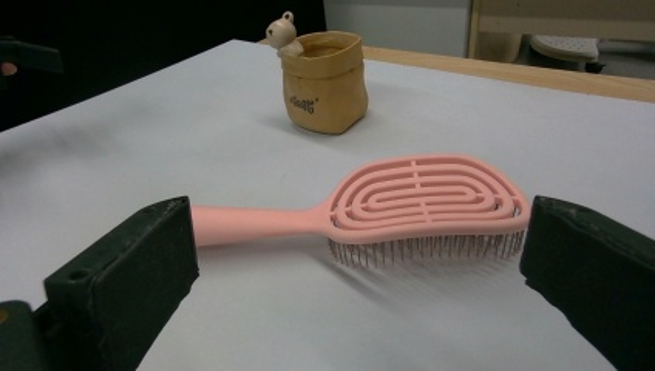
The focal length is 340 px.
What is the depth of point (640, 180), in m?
0.22
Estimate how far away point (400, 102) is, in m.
0.35
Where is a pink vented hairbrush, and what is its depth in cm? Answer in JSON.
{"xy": [430, 204], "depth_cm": 19.0}
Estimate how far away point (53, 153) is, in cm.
39.9
